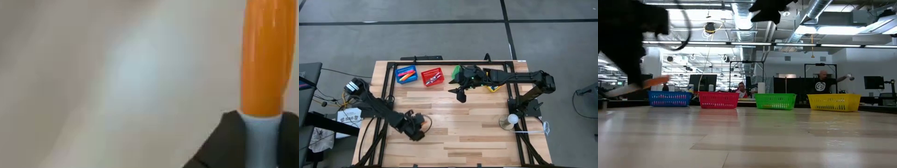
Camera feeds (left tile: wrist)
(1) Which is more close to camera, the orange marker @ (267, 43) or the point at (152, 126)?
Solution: the orange marker @ (267, 43)
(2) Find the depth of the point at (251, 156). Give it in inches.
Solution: 3.7 in
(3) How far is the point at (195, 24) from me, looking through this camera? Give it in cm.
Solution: 15.9 cm
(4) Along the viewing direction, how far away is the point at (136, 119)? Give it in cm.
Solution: 16.2 cm
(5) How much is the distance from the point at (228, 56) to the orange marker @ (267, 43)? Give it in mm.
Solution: 72 mm
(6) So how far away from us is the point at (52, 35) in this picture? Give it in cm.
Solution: 17.2 cm
